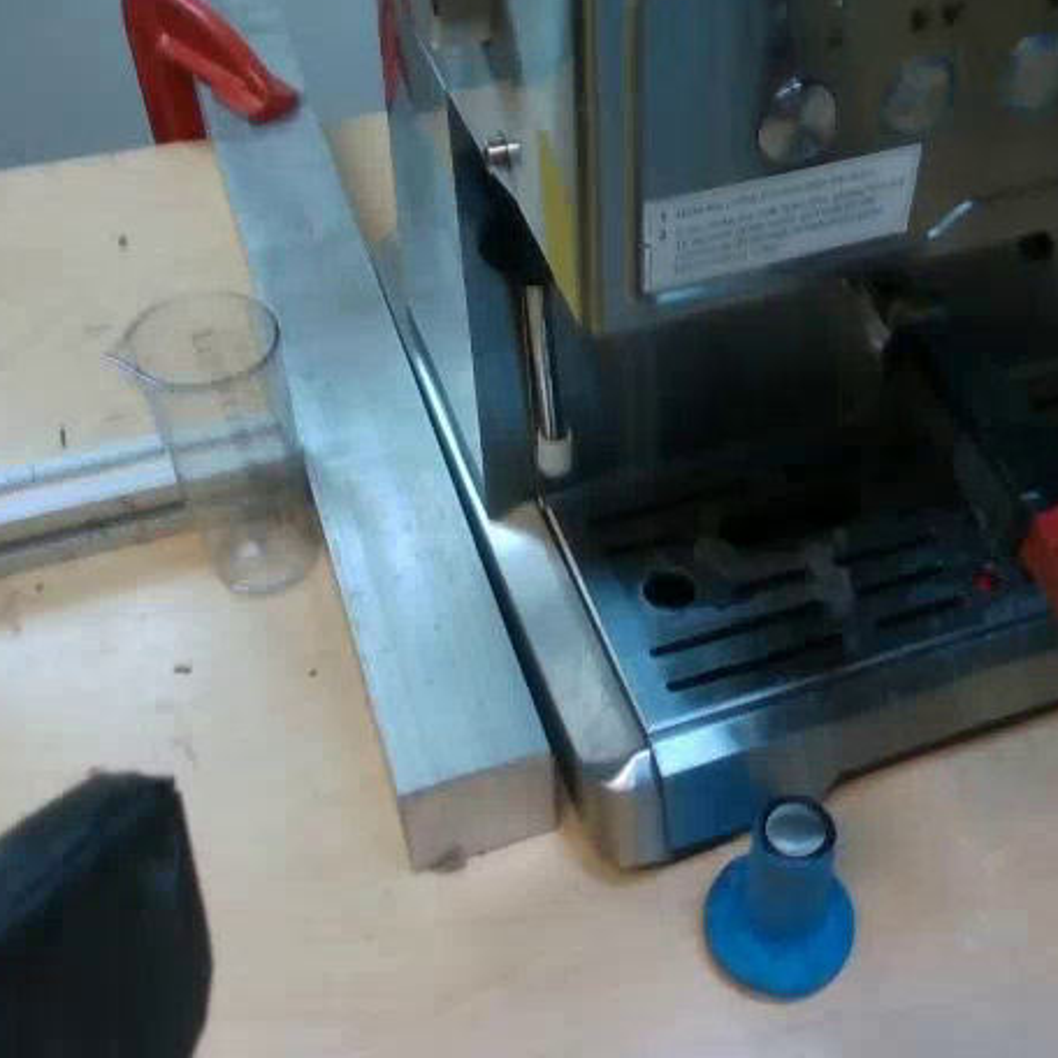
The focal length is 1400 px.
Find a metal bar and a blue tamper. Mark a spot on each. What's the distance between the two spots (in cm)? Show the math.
Metal bar: pixel (370, 502), depth ≈ 53.2 cm
Blue tamper: pixel (780, 901), depth ≈ 43.5 cm
Difference across the image ≈ 19.6 cm
Depth difference = 53.2 - 43.5 = 9.7 cm
Distance = √(difference across the image² + depth difference²) = √(19.6² + 9.7²) = 21.9 cm
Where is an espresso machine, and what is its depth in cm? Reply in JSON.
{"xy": [880, 154], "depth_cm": 32.7}
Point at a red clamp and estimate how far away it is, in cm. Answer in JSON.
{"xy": [196, 49], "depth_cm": 69.9}
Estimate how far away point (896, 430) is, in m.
0.562
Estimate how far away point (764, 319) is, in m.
0.509
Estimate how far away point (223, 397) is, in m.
0.487
